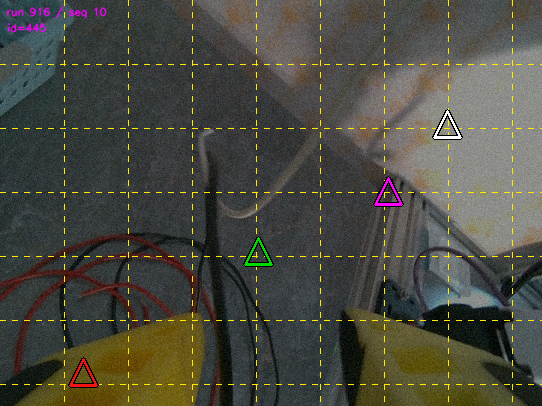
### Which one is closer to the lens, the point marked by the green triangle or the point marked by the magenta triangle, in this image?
Between the point marked by the green triangle and the point marked by the magenta triangle, the lens is nearest to the point marked by the green triangle.

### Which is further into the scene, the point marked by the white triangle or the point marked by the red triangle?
Ranking the point marked by the white triangle and the point marked by the red triangle by depth, the farther comes out as the point marked by the white triangle.

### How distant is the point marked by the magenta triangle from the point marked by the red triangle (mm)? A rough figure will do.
A string stretched from the point marked by the red triangle to the point marked by the magenta triangle would measure 590mm.

